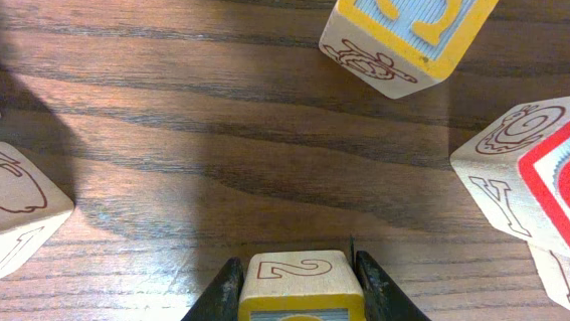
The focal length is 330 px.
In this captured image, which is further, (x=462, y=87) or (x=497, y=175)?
(x=462, y=87)

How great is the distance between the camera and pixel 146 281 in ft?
0.34

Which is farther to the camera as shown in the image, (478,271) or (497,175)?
(478,271)

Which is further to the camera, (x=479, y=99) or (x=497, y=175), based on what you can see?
(x=479, y=99)

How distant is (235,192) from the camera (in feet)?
0.34

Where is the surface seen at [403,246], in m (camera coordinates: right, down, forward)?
(0.039, 0.028, 0.104)

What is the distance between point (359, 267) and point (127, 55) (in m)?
0.09

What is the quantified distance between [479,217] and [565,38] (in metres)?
0.06

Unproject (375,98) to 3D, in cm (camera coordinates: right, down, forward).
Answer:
(2.8, -2.0, 10.2)

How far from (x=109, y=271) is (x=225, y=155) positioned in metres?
0.05

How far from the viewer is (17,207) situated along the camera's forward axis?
0.08 m

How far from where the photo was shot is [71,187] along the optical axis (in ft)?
0.33

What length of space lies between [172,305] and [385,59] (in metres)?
0.10

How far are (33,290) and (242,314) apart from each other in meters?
0.07

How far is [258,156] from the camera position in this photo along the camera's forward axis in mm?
102

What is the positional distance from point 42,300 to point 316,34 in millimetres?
119

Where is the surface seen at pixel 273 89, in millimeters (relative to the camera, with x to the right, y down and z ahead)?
(-3, -22, 101)

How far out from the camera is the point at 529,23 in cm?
10.2

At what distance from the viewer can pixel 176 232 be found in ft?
0.34

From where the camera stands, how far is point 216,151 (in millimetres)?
102

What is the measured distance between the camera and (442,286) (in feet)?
0.34
